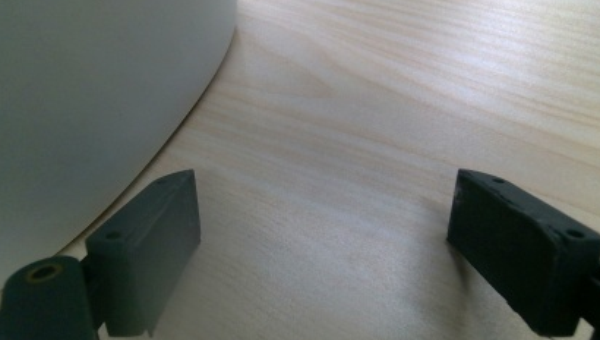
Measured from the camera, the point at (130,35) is 4.6 inches away.
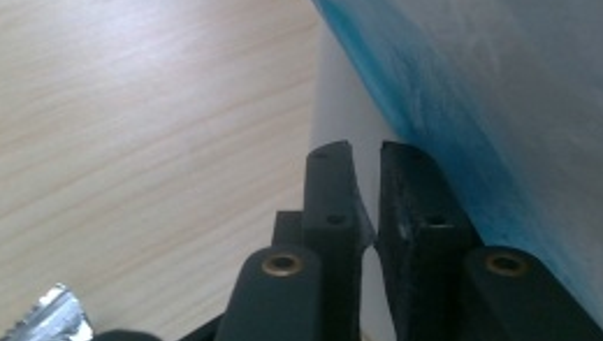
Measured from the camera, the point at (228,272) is 7.5 inches away.
